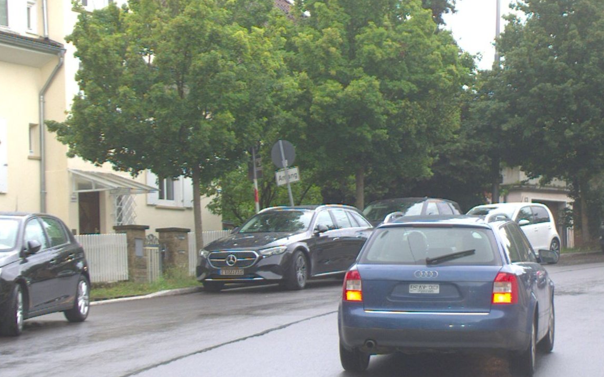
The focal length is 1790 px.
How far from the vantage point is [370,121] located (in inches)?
1594

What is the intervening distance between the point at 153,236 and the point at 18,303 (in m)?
18.5

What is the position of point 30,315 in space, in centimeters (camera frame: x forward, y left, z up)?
(2097, 319, -148)

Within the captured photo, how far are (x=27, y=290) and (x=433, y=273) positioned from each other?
7180 millimetres

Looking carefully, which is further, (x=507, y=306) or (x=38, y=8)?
(x=38, y=8)

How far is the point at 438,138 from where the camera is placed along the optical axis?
136 ft

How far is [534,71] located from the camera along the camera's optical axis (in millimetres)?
49252

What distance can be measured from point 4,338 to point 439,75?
21230mm

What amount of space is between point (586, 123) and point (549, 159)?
1.79m

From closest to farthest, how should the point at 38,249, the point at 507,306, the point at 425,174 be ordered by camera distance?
the point at 507,306 → the point at 38,249 → the point at 425,174

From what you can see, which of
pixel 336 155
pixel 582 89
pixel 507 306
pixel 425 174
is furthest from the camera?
pixel 582 89

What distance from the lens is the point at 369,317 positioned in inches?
592

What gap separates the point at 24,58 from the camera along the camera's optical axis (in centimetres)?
3933

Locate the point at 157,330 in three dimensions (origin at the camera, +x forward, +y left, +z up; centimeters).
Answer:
(2117, 171, -167)

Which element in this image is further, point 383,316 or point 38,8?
point 38,8

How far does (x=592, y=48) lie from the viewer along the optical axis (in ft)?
161

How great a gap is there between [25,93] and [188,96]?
311 inches

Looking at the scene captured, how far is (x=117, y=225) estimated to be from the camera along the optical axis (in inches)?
1622

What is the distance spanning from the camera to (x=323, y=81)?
39.0 m

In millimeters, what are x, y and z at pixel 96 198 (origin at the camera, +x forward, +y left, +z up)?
(40490, 4653, -221)

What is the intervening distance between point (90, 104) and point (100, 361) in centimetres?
1625

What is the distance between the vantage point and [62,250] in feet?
73.7

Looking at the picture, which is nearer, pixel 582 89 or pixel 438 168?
pixel 438 168
